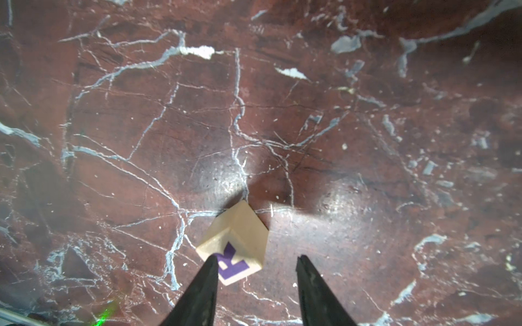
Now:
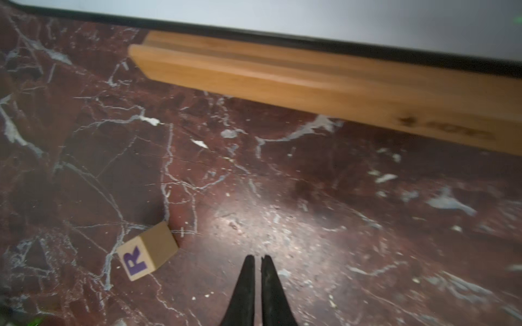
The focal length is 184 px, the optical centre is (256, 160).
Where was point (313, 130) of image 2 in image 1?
out of view
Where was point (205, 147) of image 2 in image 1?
[303, 76]
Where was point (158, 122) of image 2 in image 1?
[213, 52]
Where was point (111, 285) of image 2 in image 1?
[179, 284]
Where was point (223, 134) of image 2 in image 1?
[335, 47]
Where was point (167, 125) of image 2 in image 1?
[230, 54]
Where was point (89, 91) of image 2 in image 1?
[82, 23]
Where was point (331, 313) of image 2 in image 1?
[506, 277]
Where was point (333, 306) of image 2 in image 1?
[511, 268]
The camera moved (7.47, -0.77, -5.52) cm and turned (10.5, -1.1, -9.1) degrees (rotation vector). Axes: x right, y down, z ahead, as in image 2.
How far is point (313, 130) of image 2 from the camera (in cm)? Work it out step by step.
Match in image 1: out of view, so can't triangulate
Estimated depth ≈ 13.4 cm
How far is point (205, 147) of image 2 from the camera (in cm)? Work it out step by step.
Match in image 1: (303, 76)
Lens distortion: small, but non-square pixels can throw off triangulation
Estimated depth ≈ 15.7 cm
